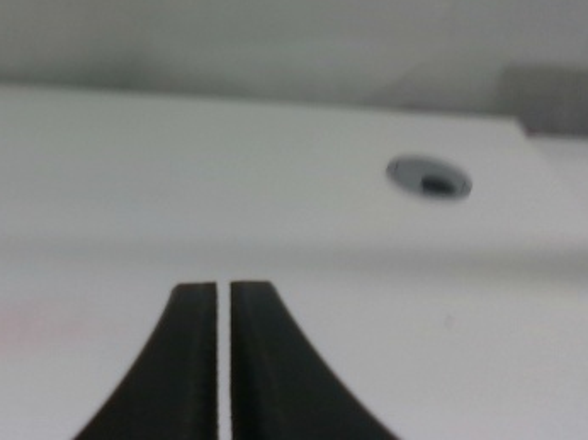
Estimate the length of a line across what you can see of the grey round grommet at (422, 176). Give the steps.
True size ≈ 5.6 cm
Endpoints: (388, 169), (470, 186)
Size in pixels = √((470 − 388)² + (186 − 169)²) = 84 px
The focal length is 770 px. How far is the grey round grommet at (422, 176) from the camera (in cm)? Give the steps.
Distance = focal length × true size ÷ size in pixels = 770 × 5.6 ÷ 84 = 51.3 cm
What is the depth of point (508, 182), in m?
0.54
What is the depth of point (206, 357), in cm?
9.3
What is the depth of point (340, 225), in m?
0.47
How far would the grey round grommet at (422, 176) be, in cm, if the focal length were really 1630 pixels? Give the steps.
Distance = focal length × true size ÷ size in pixels = 1630 × 5.6 ÷ 84 = 108.7 cm
